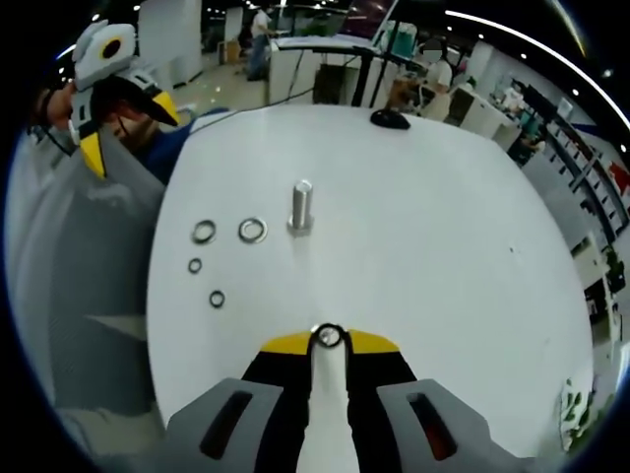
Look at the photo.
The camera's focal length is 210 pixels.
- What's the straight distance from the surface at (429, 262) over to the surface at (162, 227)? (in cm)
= 36.2
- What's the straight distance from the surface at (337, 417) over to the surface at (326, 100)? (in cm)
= 248.1
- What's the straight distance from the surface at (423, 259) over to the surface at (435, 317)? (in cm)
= 7.7
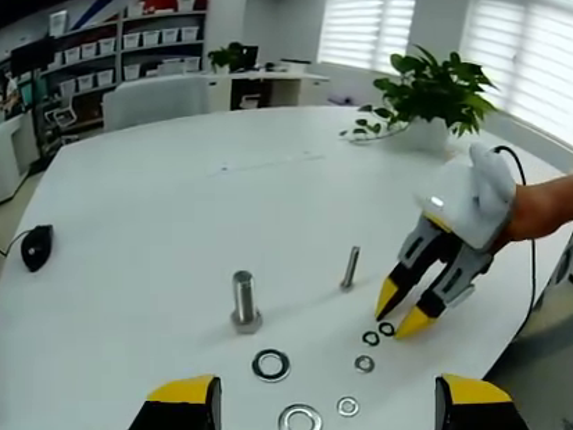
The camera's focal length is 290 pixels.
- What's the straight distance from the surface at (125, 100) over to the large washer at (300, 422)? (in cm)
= 117.2
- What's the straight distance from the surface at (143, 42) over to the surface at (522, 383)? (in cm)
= 497.2
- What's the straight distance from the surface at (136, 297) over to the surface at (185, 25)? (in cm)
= 478.5
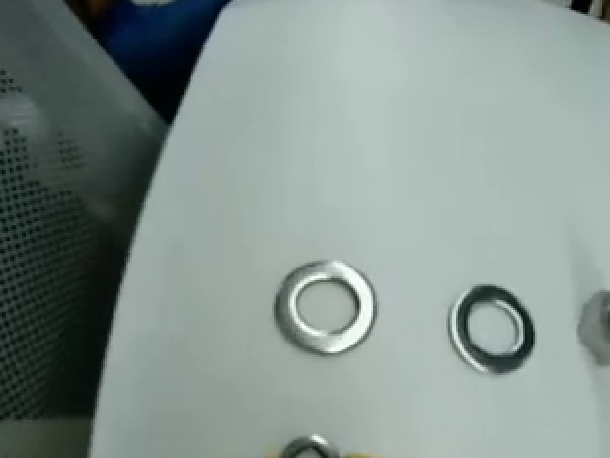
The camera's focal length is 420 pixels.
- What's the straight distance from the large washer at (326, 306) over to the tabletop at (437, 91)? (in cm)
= 15.3
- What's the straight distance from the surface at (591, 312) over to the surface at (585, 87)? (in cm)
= 20.2
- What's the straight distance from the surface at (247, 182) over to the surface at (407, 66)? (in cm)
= 13.6
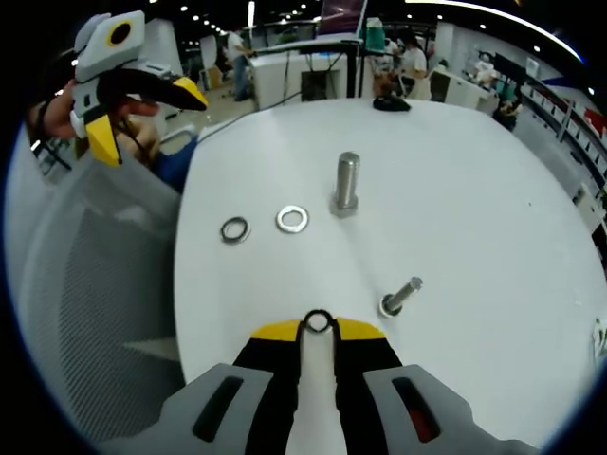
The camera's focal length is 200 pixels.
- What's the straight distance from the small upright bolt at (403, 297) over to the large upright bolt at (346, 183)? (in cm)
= 11.3
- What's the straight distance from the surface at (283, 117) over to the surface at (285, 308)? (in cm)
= 39.3
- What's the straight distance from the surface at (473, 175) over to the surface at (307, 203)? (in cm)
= 29.8
